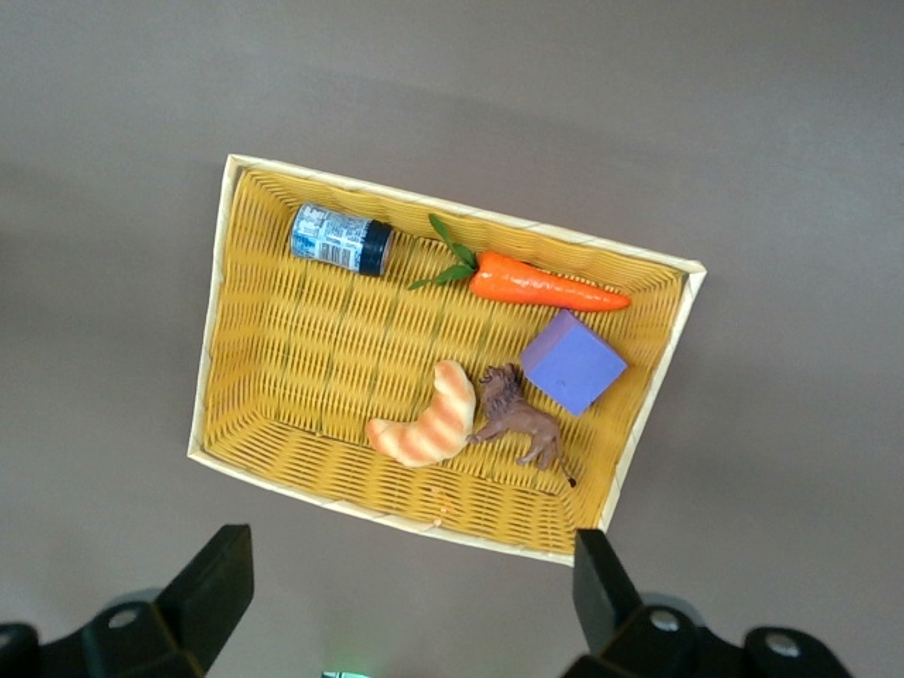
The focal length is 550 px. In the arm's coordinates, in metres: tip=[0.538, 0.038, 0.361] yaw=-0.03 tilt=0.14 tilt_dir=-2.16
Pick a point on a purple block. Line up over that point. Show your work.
Purple block: at (569, 363)
Going straight down, the gripper lands at: (468, 316)
Offset right in the picture ≈ 0.087 m
Offset up in the picture ≈ -0.027 m
Picture right, in the arm's axes = (cos(yaw), sin(yaw)) = (cos(-0.03), sin(-0.03)) = (1.000, -0.030)
Picture up, in the arm's axes = (-sin(yaw), cos(yaw)) = (0.030, 1.000)
Move = offset right × picture right + offset up × picture up = 0.087 × (1.000, -0.030) + (-0.027) × (0.030, 1.000) = (0.086, -0.030) m
New position = tip + move = (0.538, 0.038) + (0.086, -0.030) = (0.624, 0.008) m
Distance to move = √(0.086² + (-0.030)²) = 0.091 m
Already lined up (within 0.02 m)? 0.091 ≥ 0.02, so no
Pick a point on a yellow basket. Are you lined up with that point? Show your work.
Yellow basket: at (318, 349)
Going straight down, the gripper lands at: (468, 316)
Offset right in the picture ≈ -0.146 m
Offset up in the picture ≈ -0.033 m
Picture right, in the arm's axes = (cos(yaw), sin(yaw)) = (cos(-0.03), sin(-0.03)) = (1.000, -0.030)
Picture up, in the arm's axes = (-sin(yaw), cos(yaw)) = (0.030, 1.000)
Move = offset right × picture right + offset up × picture up = -0.146 × (1.000, -0.030) + (-0.033) × (0.030, 1.000) = (-0.147, -0.029) m
New position = tip + move = (0.538, 0.038) + (-0.147, -0.029) = (0.391, 0.009) m
Distance to move = √((-0.147)² + (-0.029)²) = 0.150 m
Lined up (within 0.02 m)? 0.150 ≥ 0.02, so no
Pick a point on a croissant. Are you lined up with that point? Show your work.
Croissant: at (425, 441)
Going straight down, the gripper lands at: (468, 316)
Offset right in the picture ≈ -0.039 m
Offset up in the picture ≈ -0.111 m
Picture right, in the arm's axes = (cos(yaw), sin(yaw)) = (cos(-0.03), sin(-0.03)) = (1.000, -0.030)
Picture up, in the arm's axes = (-sin(yaw), cos(yaw)) = (0.030, 1.000)
Move = offset right × picture right + offset up × picture up = -0.039 × (1.000, -0.030) + (-0.111) × (0.030, 1.000) = (-0.042, -0.110) m
New position = tip + move = (0.538, 0.038) + (-0.042, -0.110) = (0.496, -0.072) m
Distance to move = √((-0.042)² + (-0.110)²) = 0.118 m
Lined up (within 0.02 m)? 0.118 ≥ 0.02, so no
